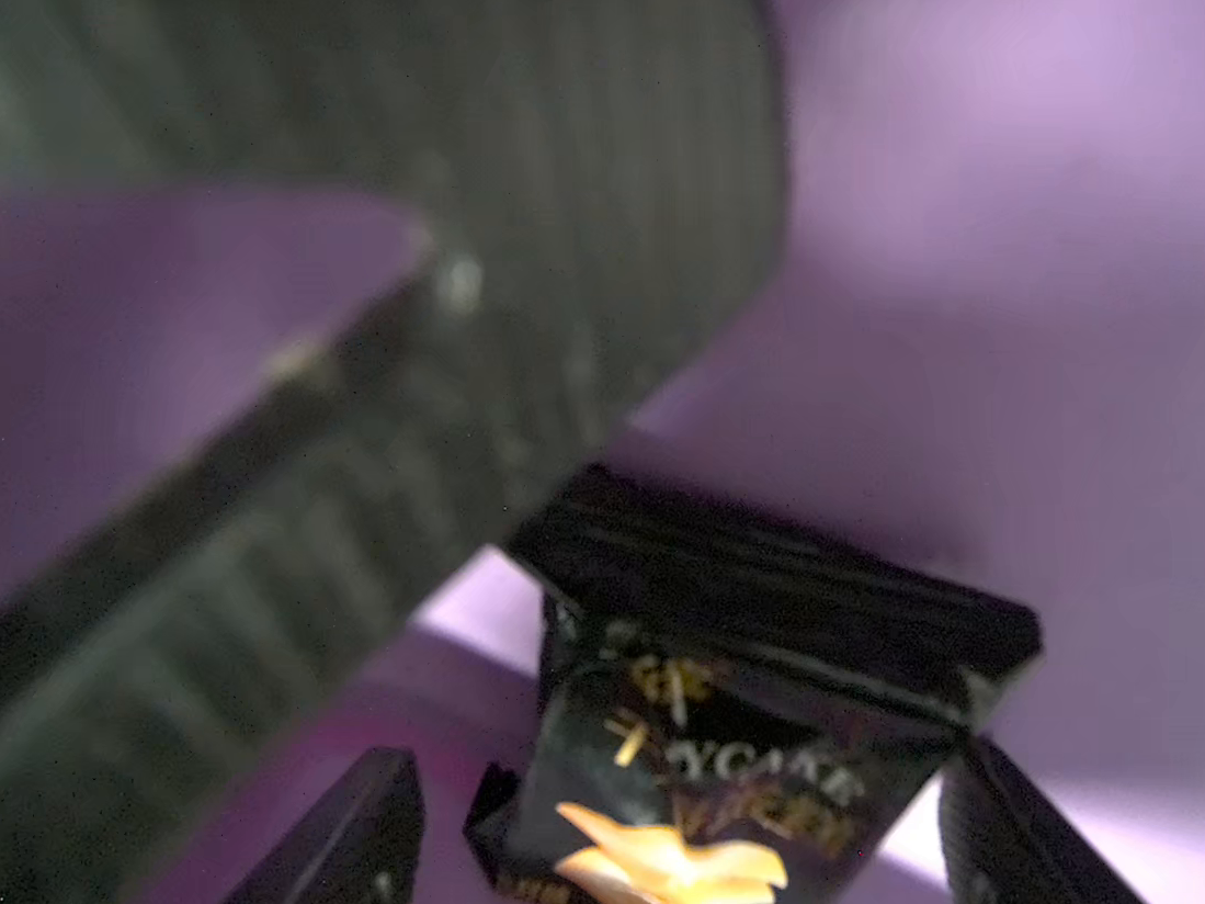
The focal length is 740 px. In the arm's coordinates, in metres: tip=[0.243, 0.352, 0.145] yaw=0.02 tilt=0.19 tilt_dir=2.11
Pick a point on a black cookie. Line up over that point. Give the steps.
Black cookie: pixel (739, 829)
Spot straight below the gripper: (686, 809)
Offset right in the image ~ 0.007 m
Offset up in the image ~ -0.002 m
Image right, in the arm's axes = (cos(yaw), sin(yaw)) = (cos(0.02), sin(0.02)) = (1.000, 0.020)
Image up, in the arm's axes = (-sin(yaw), cos(yaw)) = (-0.020, 1.000)
Move = offset right * image right + offset up * image up = 0.007 * (1.000, 0.020) + (-0.002) * (-0.020, 1.000) = (0.007, -0.002) m
New position = tip + move = (0.243, 0.352) + (0.007, -0.002) = (0.250, 0.350) m
Length of the move = sqrt(0.007**2 + (-0.002)**2) = 0.007 m
Already lined up (within 0.02 m)? 0.007 < 0.02, so yes
